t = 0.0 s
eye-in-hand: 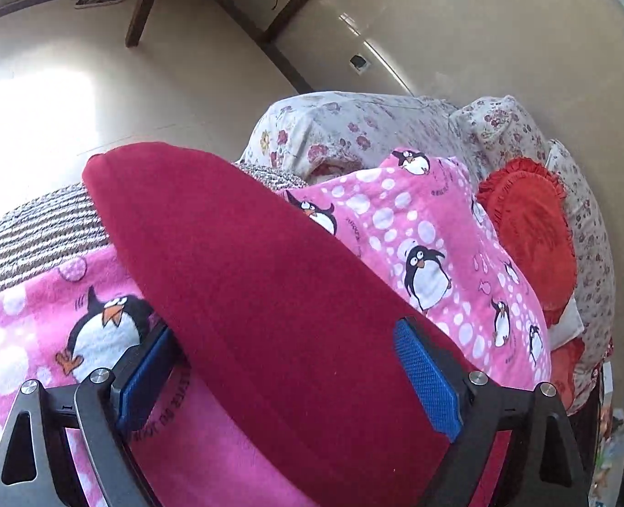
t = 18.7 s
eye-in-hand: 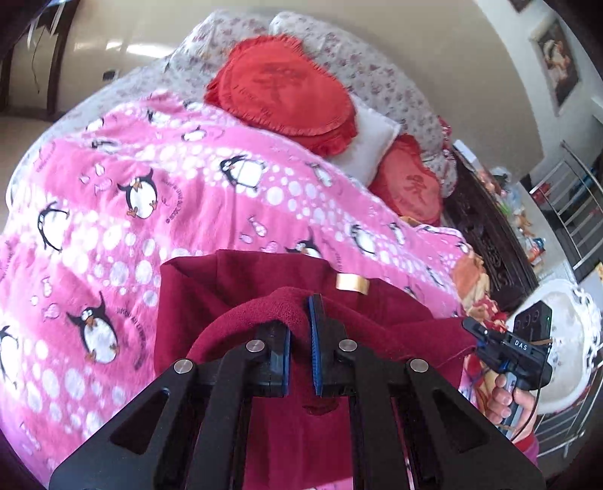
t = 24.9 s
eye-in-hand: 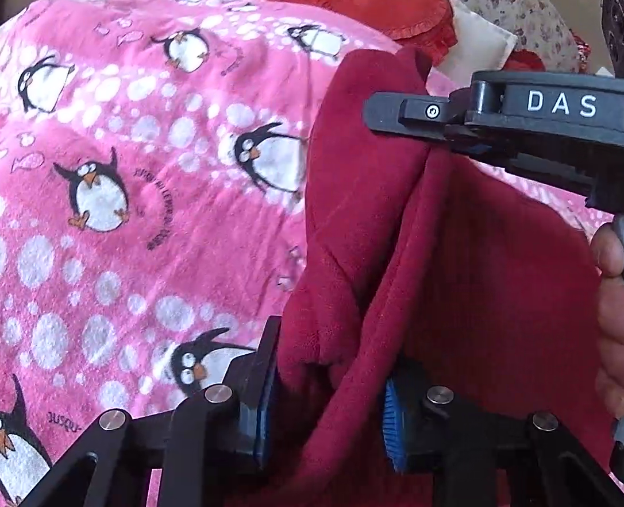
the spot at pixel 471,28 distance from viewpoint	0.614 m.
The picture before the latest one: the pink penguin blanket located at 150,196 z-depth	0.183 m.
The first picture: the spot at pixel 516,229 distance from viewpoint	0.537 m.
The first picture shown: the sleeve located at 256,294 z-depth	0.125 m.
